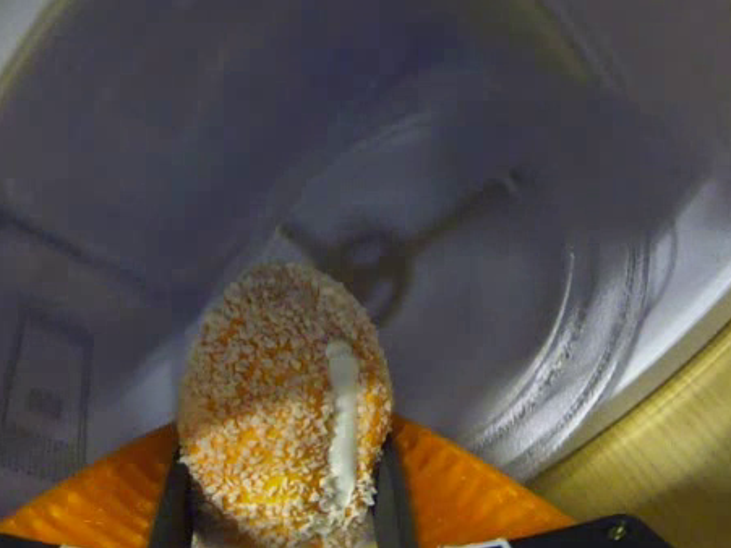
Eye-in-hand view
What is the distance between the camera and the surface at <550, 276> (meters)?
Roughly 0.174 m from the viewpoint.
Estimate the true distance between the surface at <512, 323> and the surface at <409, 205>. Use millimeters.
Around 83 mm, point to point.
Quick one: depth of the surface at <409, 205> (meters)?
That's 0.231 m.
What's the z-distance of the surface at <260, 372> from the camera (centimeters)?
Approximately 11.7 cm.
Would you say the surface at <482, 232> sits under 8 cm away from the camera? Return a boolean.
false
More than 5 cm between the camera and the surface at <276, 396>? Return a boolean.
true
